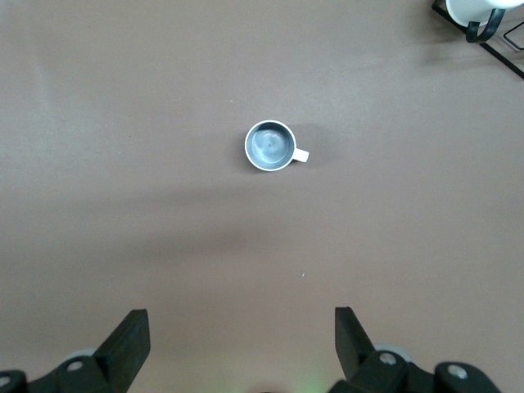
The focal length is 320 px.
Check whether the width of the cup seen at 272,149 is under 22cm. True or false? True
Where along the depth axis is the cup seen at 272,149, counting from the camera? About 60.1cm
